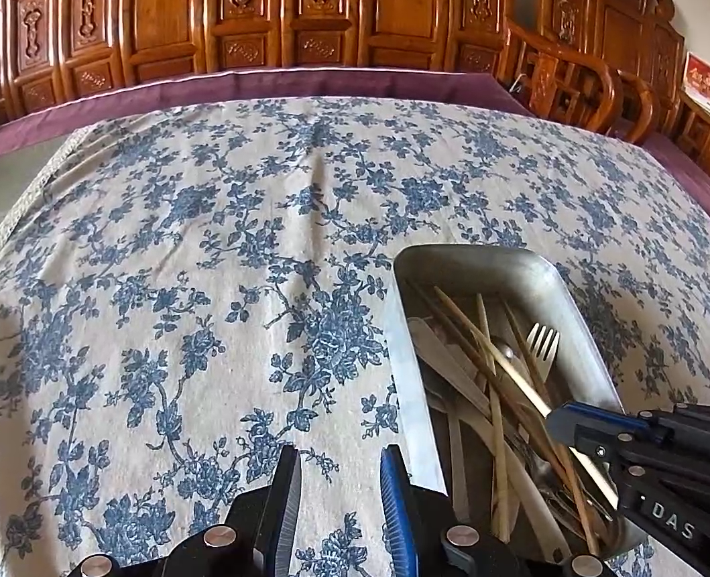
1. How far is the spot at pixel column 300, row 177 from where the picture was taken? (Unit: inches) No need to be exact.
16in
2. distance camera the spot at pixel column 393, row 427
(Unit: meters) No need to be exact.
0.23m
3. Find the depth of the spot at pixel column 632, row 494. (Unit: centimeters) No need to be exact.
11cm
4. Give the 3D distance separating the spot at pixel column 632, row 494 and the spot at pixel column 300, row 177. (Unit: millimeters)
385mm
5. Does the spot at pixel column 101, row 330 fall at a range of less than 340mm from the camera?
yes
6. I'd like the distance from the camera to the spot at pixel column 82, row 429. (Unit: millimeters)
210mm
